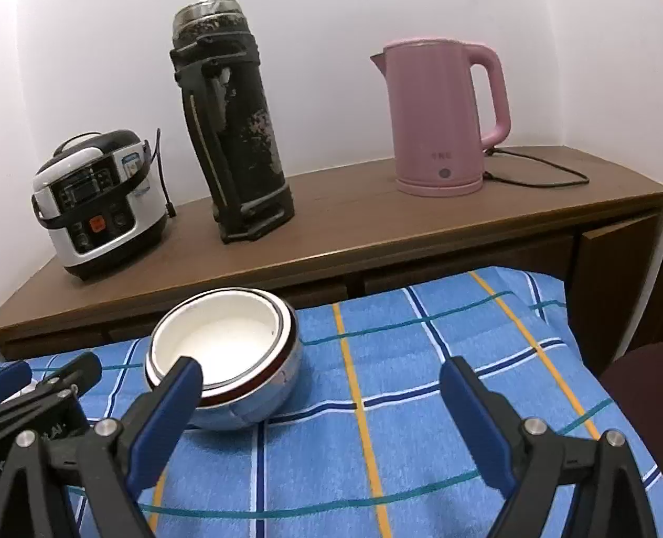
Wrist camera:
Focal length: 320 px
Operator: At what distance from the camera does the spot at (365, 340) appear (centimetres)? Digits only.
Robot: 28.4
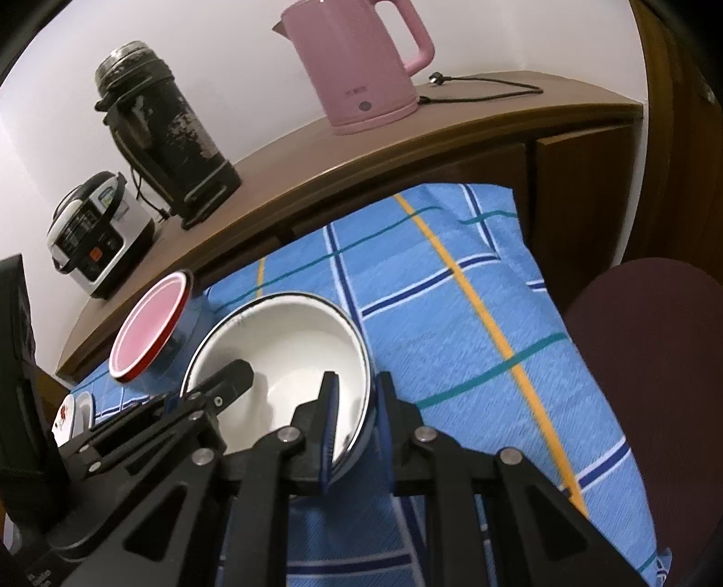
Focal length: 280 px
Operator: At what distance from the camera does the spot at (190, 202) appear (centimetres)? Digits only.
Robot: 32.8
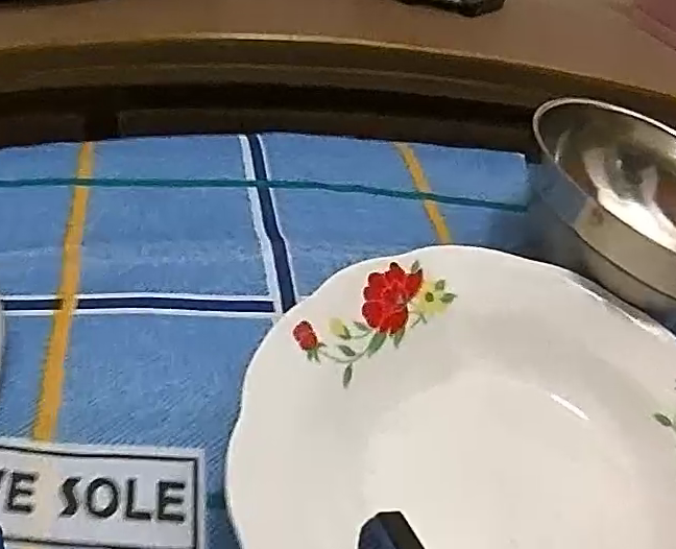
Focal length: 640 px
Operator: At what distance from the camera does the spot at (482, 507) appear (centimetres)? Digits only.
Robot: 17.9
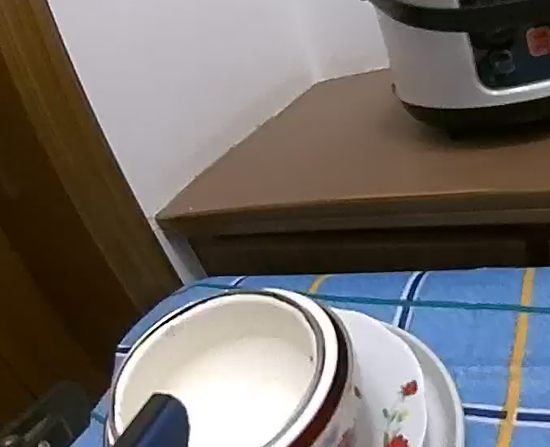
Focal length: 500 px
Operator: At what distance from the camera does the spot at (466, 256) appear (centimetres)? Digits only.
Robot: 36.1
